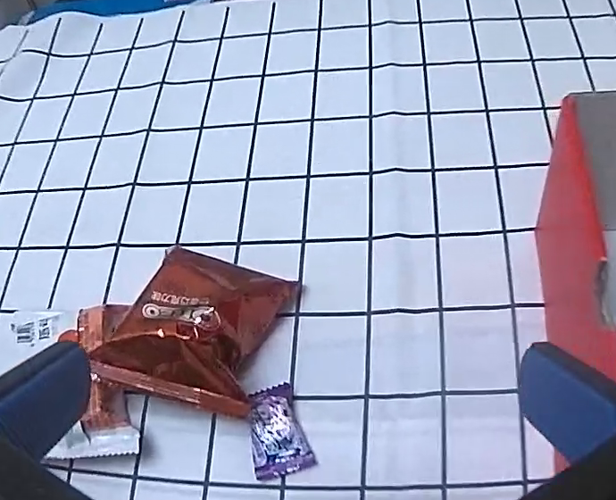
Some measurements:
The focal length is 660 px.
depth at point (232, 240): 38.7 centimetres
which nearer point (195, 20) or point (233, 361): Point (233, 361)
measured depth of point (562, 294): 28.4 centimetres
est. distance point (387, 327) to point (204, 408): 10.4 centimetres
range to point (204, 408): 30.2 centimetres
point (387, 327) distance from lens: 34.3 centimetres
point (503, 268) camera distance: 35.1 centimetres
